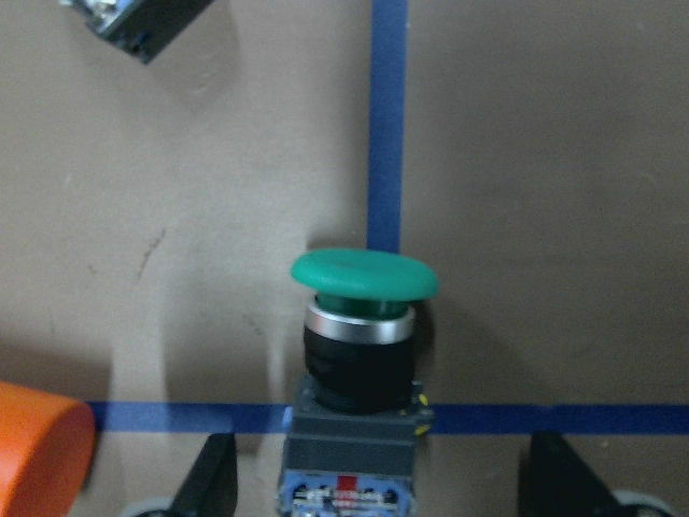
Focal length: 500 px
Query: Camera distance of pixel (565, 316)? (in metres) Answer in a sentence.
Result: Pixel (565, 316) lies at roughly 0.159 m from the camera.
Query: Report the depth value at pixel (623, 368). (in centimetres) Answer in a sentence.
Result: In this image, the depth of pixel (623, 368) is roughly 16.0 cm.
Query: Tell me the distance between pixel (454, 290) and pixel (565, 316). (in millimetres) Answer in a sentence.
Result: The vector from pixel (454, 290) to pixel (565, 316) has a length of 36 mm.
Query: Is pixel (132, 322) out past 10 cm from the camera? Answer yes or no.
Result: Yes.
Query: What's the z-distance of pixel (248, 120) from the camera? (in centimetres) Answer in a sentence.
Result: Pixel (248, 120) is at a depth of 15.1 cm.
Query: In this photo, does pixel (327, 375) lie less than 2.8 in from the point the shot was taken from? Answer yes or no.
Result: No.
